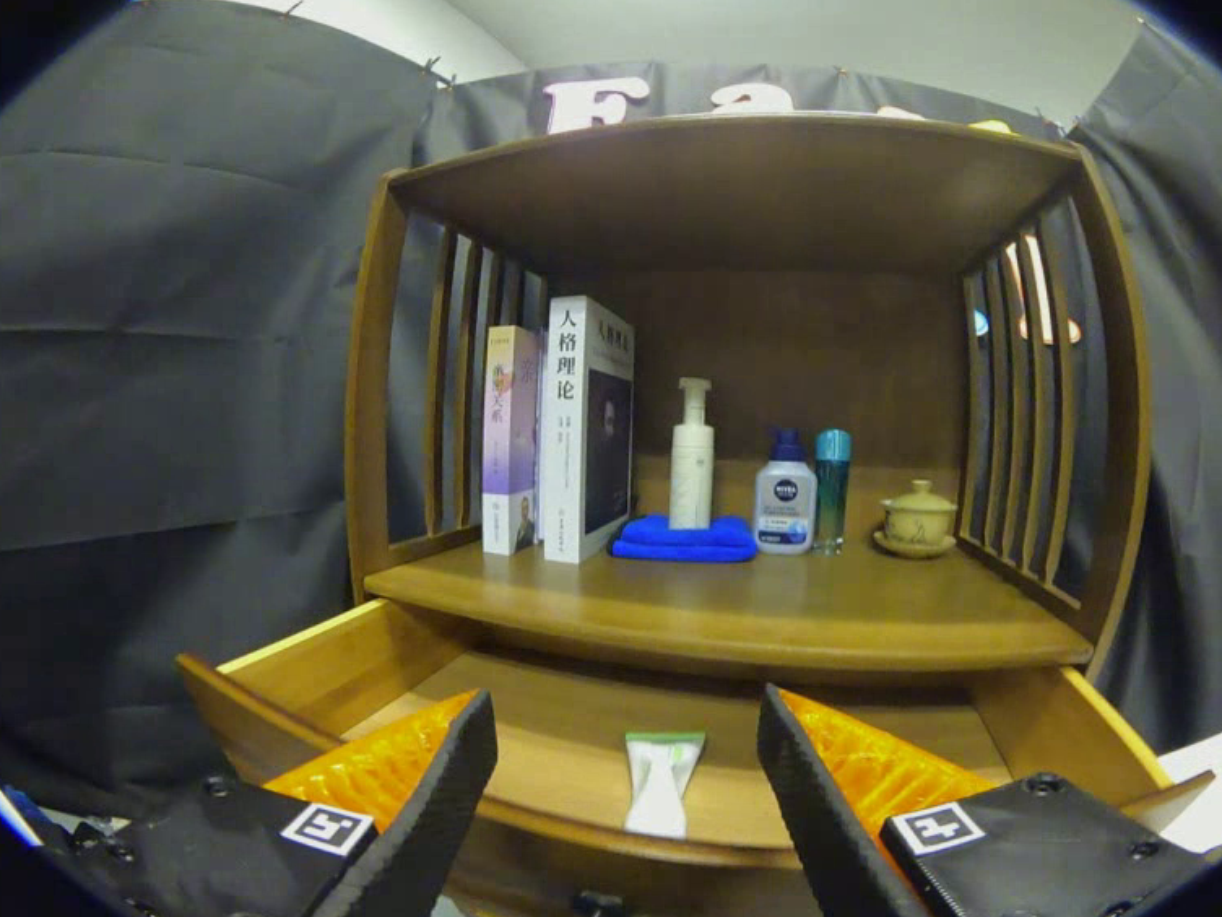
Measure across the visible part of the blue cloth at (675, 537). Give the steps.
Real size ≈ 12.7 cm
Edges: (616, 536), (753, 539)
Size in pixels = √((753 − 616)² + (539 − 536)²) = 137 px
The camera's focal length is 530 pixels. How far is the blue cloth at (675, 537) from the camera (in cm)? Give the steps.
Distance from the camera = focal length × real size / size in pixels = 530 × 12.7 / 137 = 49.1 cm
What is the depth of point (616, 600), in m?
0.370
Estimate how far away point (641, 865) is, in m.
0.141
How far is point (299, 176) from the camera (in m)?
0.735
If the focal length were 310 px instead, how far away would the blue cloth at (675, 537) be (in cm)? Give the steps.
Distance from the camera = focal length × real size / size in pixels = 310 × 12.7 / 137 = 28.7 cm
